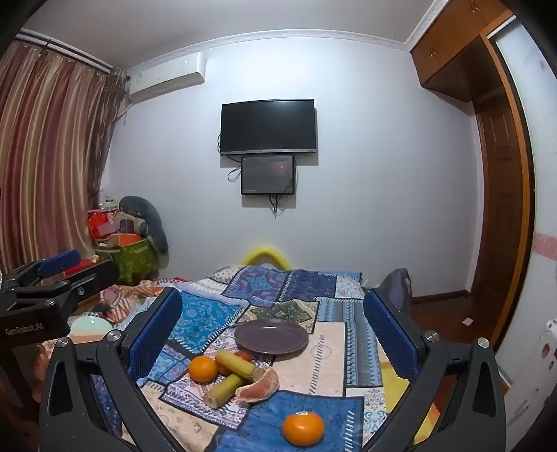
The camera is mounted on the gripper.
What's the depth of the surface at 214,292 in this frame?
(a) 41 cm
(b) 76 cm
(b)
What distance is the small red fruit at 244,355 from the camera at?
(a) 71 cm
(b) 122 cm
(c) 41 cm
(c)
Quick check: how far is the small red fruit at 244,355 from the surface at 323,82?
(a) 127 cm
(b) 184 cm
(b)
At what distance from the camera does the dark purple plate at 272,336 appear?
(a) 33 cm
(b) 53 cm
(b)
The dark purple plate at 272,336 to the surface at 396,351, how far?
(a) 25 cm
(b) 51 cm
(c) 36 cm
(b)
